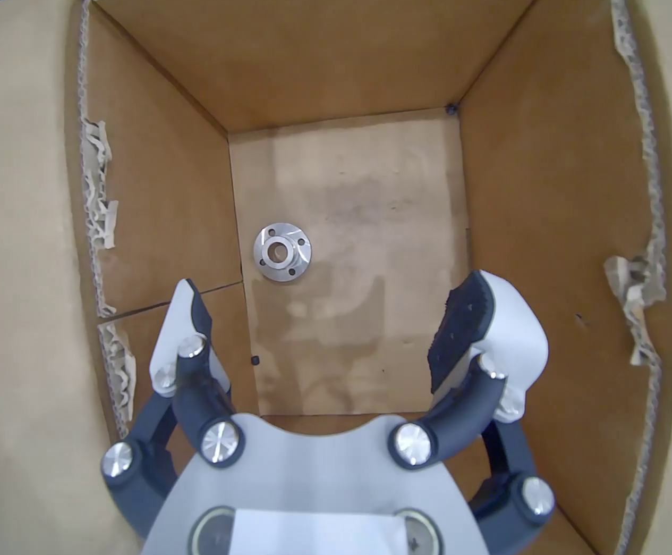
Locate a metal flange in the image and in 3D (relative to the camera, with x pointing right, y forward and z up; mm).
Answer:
[283,253], at (-53, 242, 22)

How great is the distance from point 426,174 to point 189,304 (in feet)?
0.723

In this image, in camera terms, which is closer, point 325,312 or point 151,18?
point 151,18

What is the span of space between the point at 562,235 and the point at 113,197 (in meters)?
0.227

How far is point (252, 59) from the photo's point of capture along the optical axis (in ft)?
0.474

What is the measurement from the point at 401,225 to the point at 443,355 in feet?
0.537

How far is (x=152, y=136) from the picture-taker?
0.136m

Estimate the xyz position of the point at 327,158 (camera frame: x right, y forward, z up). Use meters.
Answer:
(-0.010, 0.233, 0.110)

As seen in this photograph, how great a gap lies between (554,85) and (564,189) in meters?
0.054

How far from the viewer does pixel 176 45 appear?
0.124 metres

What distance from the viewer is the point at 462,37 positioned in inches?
5.71

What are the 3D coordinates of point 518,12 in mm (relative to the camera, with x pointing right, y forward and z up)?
(104, 127, 149)

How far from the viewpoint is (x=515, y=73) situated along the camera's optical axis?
146 mm

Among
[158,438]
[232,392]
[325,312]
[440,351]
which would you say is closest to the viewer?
[158,438]

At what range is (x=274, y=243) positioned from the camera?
22.4 cm

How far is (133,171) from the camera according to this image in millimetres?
122

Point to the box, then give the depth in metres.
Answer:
(339, 59), 0.156 metres

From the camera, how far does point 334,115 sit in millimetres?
221
